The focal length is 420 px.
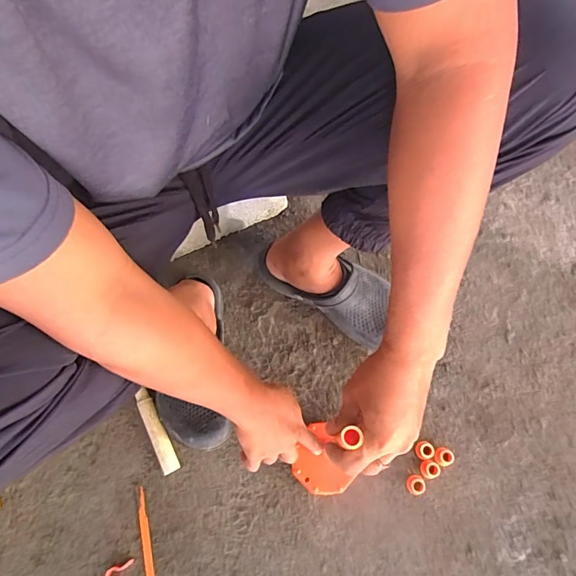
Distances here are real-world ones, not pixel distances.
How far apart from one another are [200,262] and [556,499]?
69.7cm

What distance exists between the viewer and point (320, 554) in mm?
618

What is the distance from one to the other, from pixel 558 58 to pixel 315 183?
0.235 meters

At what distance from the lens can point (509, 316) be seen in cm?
74.3

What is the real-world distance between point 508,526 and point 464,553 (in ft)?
0.254

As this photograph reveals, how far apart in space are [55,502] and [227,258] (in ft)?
1.578

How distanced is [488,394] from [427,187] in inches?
20.25

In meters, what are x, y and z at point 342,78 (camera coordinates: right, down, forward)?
(0.051, -0.197, 0.394)

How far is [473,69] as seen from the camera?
10.40 inches

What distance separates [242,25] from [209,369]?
28.7 cm

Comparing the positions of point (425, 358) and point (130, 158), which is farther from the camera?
point (425, 358)

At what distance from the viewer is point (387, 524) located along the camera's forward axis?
63.0cm

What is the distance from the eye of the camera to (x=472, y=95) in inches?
10.67

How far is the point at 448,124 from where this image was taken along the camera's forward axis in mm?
284

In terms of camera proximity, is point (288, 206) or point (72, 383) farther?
point (288, 206)

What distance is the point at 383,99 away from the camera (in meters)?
0.378

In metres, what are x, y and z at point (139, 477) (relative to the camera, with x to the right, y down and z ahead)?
(-0.231, 0.296, 0.654)

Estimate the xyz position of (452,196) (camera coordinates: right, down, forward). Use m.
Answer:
(0.121, -0.067, 0.308)

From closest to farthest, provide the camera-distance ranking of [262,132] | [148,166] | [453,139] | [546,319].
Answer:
[453,139], [148,166], [262,132], [546,319]

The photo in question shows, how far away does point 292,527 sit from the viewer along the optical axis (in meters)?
0.632

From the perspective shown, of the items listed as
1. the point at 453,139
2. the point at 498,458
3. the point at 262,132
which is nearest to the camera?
the point at 453,139

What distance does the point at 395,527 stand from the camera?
630 mm

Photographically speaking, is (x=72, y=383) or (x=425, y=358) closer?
(x=72, y=383)
